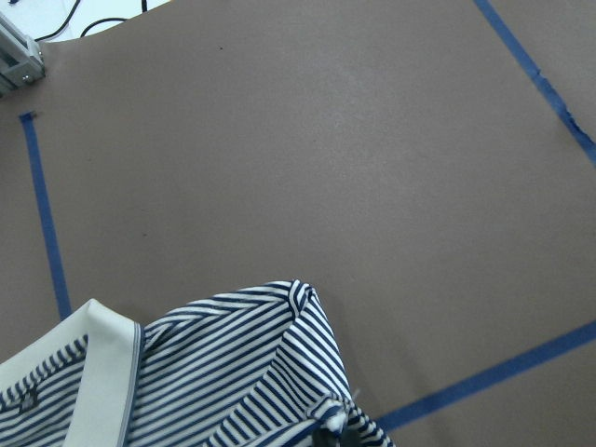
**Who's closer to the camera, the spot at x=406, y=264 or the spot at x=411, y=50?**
spot at x=406, y=264

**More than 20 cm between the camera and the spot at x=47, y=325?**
Yes

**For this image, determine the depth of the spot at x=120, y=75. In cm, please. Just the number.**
38.9

